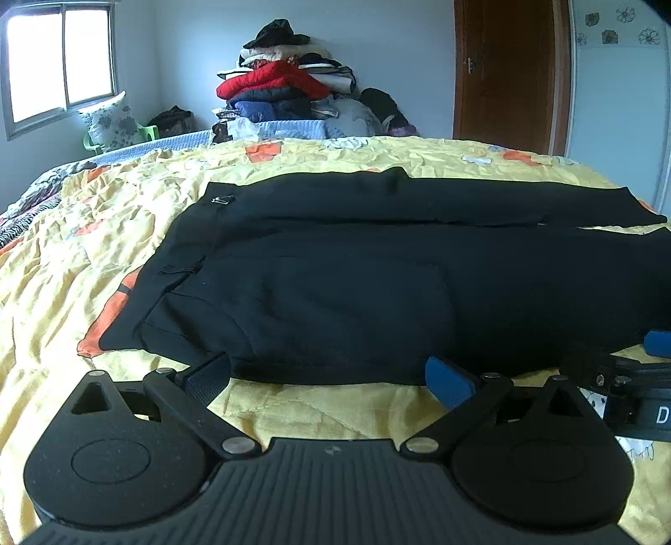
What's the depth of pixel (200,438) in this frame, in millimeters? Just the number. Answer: 62
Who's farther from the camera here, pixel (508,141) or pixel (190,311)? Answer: pixel (508,141)
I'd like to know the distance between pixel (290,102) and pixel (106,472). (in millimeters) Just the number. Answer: 2004
